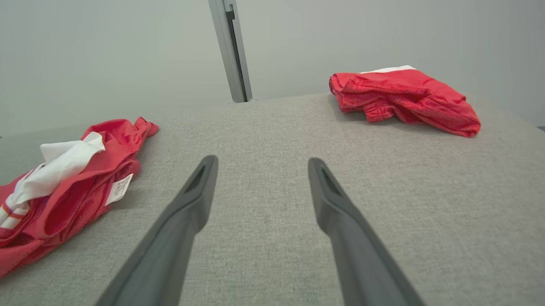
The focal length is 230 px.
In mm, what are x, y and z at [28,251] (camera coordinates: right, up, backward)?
(-193, -78, -166)

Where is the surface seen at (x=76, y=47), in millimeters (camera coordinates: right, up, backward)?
(-556, 300, -610)

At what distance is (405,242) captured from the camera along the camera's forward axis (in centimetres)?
16.5

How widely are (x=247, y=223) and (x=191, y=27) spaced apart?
0.581 metres

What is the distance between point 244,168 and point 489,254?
20.5 centimetres

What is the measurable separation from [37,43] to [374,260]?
954 mm

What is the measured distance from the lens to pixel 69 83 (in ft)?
2.216

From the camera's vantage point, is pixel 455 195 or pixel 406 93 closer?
pixel 455 195

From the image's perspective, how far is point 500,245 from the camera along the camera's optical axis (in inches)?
6.07

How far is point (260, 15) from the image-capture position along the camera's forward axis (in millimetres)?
564

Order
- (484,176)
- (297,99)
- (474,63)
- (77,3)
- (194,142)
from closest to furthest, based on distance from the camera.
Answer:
(484,176)
(194,142)
(297,99)
(77,3)
(474,63)

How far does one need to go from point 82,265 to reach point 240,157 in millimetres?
167

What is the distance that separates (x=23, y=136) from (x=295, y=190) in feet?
1.900

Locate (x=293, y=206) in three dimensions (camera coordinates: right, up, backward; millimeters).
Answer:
(18, -46, -198)

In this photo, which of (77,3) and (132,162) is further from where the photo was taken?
(77,3)

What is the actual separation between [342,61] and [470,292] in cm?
59.7

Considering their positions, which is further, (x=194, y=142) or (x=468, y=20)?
(x=468, y=20)

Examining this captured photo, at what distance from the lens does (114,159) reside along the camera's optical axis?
23.4 centimetres

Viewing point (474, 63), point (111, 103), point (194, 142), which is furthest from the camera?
point (111, 103)

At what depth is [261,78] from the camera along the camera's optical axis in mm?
662

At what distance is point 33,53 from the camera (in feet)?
2.031

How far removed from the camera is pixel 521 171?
205mm

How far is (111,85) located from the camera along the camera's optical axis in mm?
677
